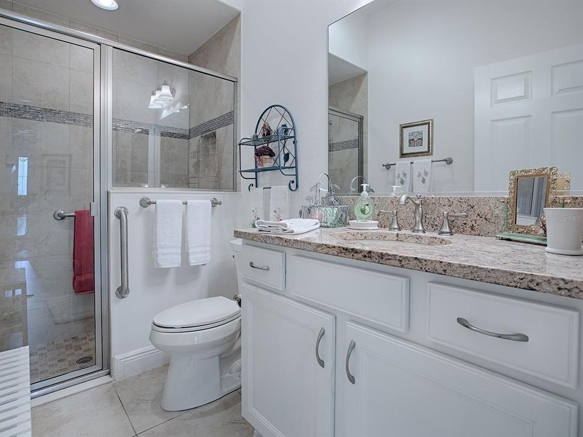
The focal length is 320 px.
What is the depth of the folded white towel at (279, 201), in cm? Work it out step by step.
Opposite edges: (278, 185), (278, 221)
True size ~ 21.5 cm
Size in pixels = 221 - 185 = 36 px
Depth = focal length * true size / size in pixels = 320 * 21.5 / 36 = 191.1 cm
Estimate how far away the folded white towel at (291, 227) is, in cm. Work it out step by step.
Opposite edges: (255, 226), (319, 226)
True size ~ 25.3 cm
Size in pixels = 319 - 255 = 64 px
Depth = focal length * true size / size in pixels = 320 * 25.3 / 64 = 126.5 cm
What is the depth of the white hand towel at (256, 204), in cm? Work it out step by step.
Opposite edges: (252, 188), (254, 226)
True size ~ 25.8 cm
Size in pixels = sqrt((254 - 252)**2 + (226 - 188)**2) = 38 px
Depth = focal length * true size / size in pixels = 320 * 25.8 / 38 = 217.3 cm
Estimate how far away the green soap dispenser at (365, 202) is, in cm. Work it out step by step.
Opposite edges: (365, 183), (363, 221)
True size ~ 17.5 cm
Size in pixels = sqrt((365 - 363)**2 + (221 - 183)**2) = 38 px
Depth = focal length * true size / size in pixels = 320 * 17.5 / 38 = 147.4 cm
